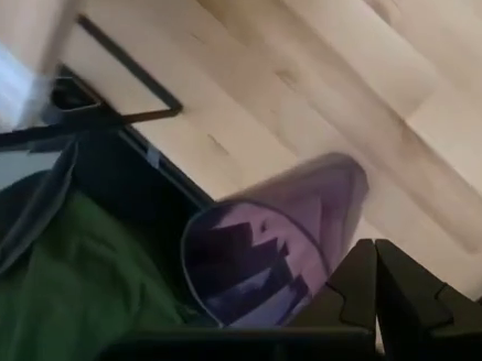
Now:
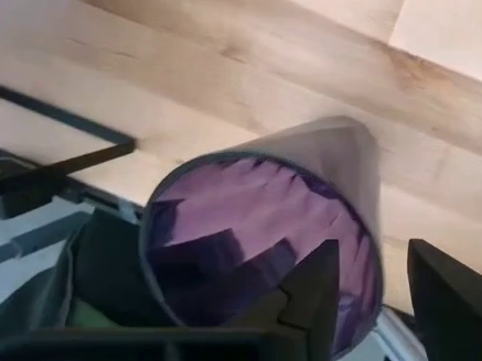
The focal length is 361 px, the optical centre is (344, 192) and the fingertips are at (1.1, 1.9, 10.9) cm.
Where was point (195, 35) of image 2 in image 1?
[260, 51]
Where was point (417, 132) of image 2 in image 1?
[400, 191]
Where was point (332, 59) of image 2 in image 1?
[357, 112]
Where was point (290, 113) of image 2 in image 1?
[310, 137]
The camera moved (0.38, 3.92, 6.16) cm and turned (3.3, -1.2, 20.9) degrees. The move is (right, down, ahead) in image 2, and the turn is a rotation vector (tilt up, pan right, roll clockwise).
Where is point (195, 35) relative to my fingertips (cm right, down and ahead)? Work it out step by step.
Same point in image 1: (260, 51)
Lens distortion: small
Corrected for the turn = (260, 51) rotated by (-3.3, 1.2, -20.9) degrees = (229, 111)
Disparity in y = 111 - 35 = 76 px
Pixels from centre = 111 - 192 = -81 px
Depth = (focal length × move down - pixels from centre × move ahead) / disparity = (361 × 3.92 - (-81) × 6.16) / 76 = (1415.12 - (-498.96)) / 76 = 1914.08 / 76 = 25.2 cm
Right of the camera = (x - centre x) × depth / focal length = (195 - 344) × 25.2 / 361 = -10.4 cm
Down from the camera = (y - centre y) × depth / focal length = (35 - 192) × 25.2 / 361 = -11.0 cm
Offset = (right, down, depth) - fingertips = (-10.4, -11.0, 25.2) - (1.1, 1.9, 10.9) = (-11.5, -12.9, 14.3) cm
Between the fingers? no
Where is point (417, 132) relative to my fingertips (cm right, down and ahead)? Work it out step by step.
Same point in image 1: (400, 191)
Lens distortion: small
Corrected for the turn = (400, 191) rotated by (-3.3, 1.2, -20.9) degrees = (407, 190)
Disparity in y = 190 - 132 = 58 px
Pixels from centre = 190 - 192 = -2 px
Depth = (focal length × move down - pixels from centre × move ahead) / disparity = (361 × 3.92 - (-2) × 6.16) / 58 = (1415.12 - (-12.32)) / 58 = 1427.44 / 58 = 24.6 cm
Right of the camera = (x - centre x) × depth / focal length = (417 - 344) × 24.6 / 361 = 5.0 cm
Down from the camera = (y - centre y) × depth / focal length = (132 - 192) × 24.6 / 361 = -4.1 cm
Offset = (right, down, depth) - fingertips = (5.0, -4.1, 24.6) - (1.1, 1.9, 10.9) = (3.9, -6.0, 13.7) cm
Between the fingers? no
